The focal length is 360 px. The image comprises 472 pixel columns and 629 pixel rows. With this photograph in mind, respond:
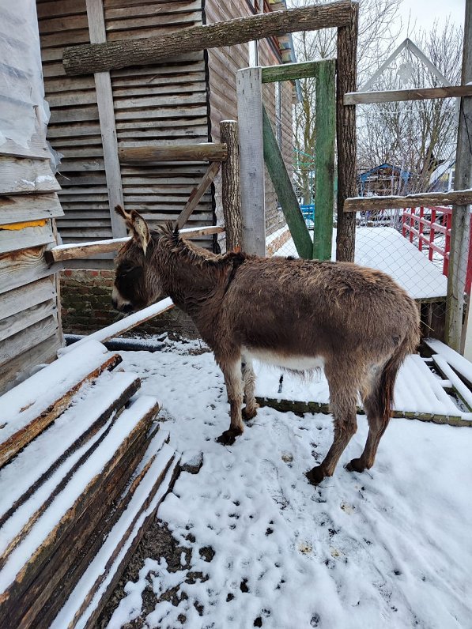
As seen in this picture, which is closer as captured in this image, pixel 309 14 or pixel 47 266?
pixel 47 266

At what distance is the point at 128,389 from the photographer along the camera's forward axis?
2475 millimetres

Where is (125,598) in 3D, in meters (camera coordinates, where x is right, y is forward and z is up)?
(-0.61, 1.95, -1.56)

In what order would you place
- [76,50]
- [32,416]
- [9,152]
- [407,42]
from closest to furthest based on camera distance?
[32,416]
[9,152]
[407,42]
[76,50]

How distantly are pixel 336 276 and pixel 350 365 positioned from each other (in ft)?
2.04

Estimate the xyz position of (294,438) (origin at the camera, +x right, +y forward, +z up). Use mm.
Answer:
(531, 3227, -1122)

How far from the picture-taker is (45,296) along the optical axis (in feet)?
8.82

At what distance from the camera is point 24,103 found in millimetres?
2344

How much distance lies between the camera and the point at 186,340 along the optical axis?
19.6ft

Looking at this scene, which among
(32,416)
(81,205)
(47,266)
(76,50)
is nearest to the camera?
(32,416)

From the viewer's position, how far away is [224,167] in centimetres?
411

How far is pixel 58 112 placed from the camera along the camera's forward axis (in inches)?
223

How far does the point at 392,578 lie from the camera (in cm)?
202

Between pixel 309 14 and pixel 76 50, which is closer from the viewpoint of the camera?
pixel 309 14

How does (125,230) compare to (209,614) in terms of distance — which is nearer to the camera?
(209,614)

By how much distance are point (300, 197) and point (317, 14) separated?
12.5 metres

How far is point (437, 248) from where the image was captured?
6.03 m

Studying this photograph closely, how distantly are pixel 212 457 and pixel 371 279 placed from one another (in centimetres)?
195

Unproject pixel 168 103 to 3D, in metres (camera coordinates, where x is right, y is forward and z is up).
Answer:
(-1.00, 5.25, 3.11)

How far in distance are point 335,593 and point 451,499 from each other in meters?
1.12

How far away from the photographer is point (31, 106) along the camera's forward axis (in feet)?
7.89

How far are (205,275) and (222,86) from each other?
4.37 metres

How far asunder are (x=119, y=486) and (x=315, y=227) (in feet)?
10.3
